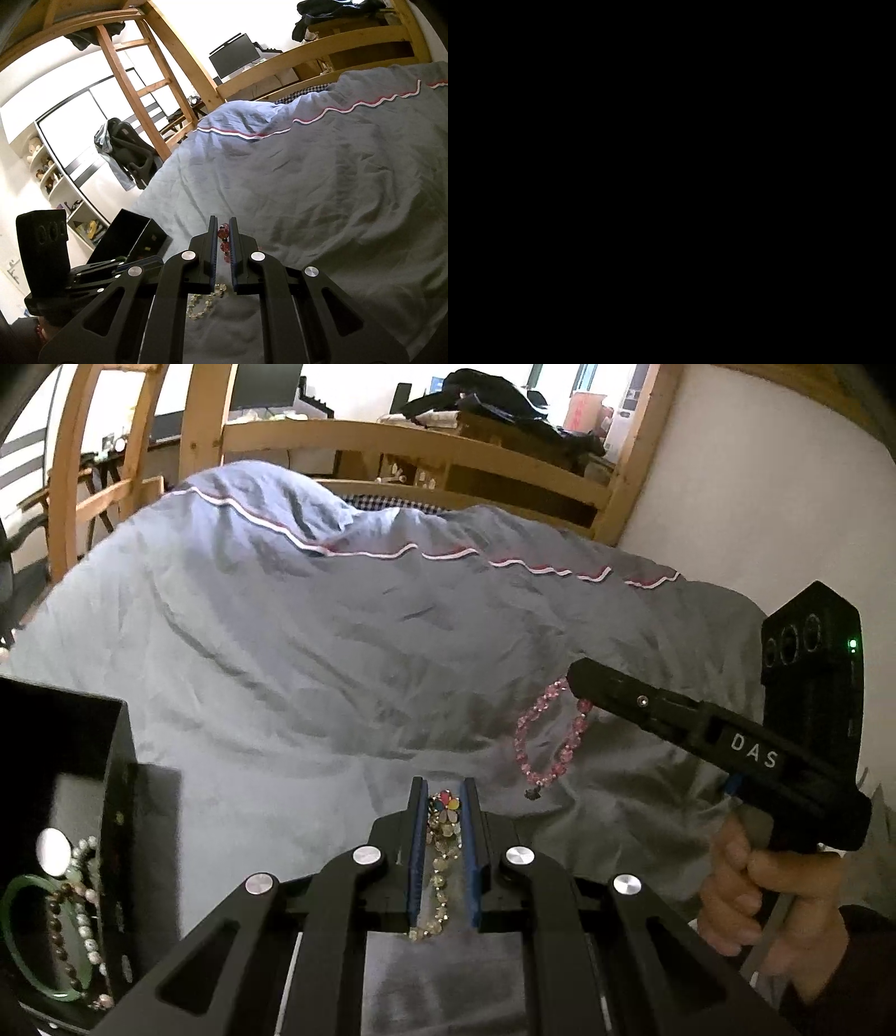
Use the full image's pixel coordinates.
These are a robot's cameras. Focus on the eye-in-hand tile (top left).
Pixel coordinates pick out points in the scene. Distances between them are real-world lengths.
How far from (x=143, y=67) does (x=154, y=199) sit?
2894mm

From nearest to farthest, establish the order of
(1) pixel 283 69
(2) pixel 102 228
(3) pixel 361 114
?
(3) pixel 361 114 < (1) pixel 283 69 < (2) pixel 102 228

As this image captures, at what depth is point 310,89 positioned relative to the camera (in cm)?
54.2

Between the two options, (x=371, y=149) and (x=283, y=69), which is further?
(x=283, y=69)

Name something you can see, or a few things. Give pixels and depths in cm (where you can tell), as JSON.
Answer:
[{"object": "pink bead bracelet", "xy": [224, 237]}, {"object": "yellow-green bracelet", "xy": [203, 300]}, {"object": "wooden ladder", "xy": [134, 83]}, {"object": "chair", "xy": [128, 151], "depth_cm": 134.0}]

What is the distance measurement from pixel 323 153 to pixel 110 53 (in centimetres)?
81.8

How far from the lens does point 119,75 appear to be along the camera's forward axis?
1.677ft

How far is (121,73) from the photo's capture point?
51.1cm

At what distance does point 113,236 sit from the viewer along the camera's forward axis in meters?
0.34

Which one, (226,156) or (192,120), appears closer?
(226,156)

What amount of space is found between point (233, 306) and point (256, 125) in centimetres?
43.7

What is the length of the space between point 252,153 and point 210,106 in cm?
54.4

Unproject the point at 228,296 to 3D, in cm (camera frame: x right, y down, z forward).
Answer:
(0.5, 13.7, 17.2)

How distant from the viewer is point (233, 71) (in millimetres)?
1606

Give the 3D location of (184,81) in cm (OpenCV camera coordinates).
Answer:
(-54.5, -138.0, 207.6)

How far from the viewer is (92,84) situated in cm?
162.0

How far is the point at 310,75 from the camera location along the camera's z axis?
1256mm

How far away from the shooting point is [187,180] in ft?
1.36
